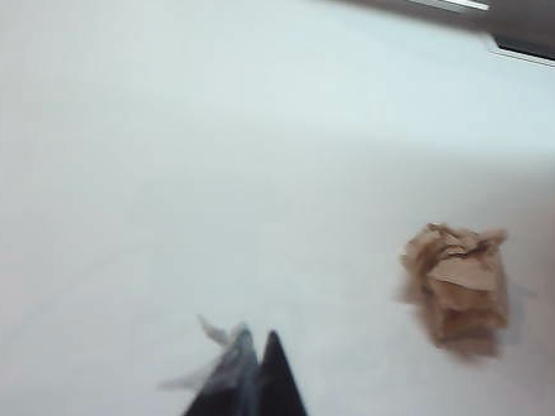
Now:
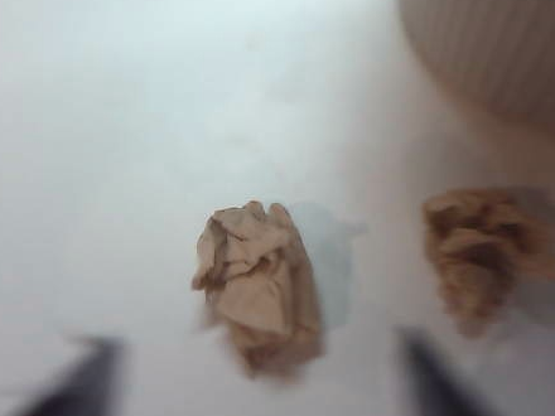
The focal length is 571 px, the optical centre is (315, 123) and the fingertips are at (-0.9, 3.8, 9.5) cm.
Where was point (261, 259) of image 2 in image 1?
[481, 243]
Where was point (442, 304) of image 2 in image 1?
out of view
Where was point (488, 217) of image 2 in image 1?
out of view
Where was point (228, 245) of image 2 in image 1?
[445, 239]
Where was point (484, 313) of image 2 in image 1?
out of view
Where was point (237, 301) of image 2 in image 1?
[450, 271]
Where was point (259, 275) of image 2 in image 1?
[472, 259]
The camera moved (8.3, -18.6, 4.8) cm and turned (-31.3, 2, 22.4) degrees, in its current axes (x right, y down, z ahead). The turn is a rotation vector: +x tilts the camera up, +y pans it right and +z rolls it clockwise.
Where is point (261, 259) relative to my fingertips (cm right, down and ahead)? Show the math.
Match in image 1: (481, 243)
Lens distortion: small
Without the rotation = (481, 243) rotated by (31.3, -2, -22.4) degrees = (441, -145)
Shift in y = -145 - 259 = -404 px
Pixels from centre = -145 - 123 = -268 px
Depth = (focal length · move down - pixels from centre · move ahead) / shift = (571 · (-18.6) - (-268) · 4.8) / (-404) = (-10620.6 - (-1286.4)) / (-404) = -9334.2 / (-404) = 23.1 cm
Right of the camera = (x - centre x) · depth / focal length = (261 - 315) · 23.1 / 571 = -2.2 cm
Down from the camera = (y - centre y) · depth / focal length = (259 - 123) · 23.1 / 571 = 5.5 cm
Offset = (right, down, depth) - fingertips = (-2.2, 5.5, 23.1) - (-0.9, 3.8, 9.5) = (-1.3, 1.7, 13.6) cm
Would closing now pinch that exact spot? no
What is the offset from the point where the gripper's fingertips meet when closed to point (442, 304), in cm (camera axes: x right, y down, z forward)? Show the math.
Match in image 1: out of view, so can't triangulate
Depth ≈ 25.9 cm
Right of the camera = (x - centre x) · depth / focal length = (442 - 315) · 25.9 / 571 = 5.8 cm
Down from the camera = (y - centre y) · depth / focal length = (304 - 123) · 25.9 / 571 = 8.2 cm
Offset = (right, down, depth) - fingertips = (5.8, 8.2, 25.9) - (-0.9, 3.8, 9.5) = (6.7, 4.4, 16.4) cm
Would closing now pinch that exact spot? no
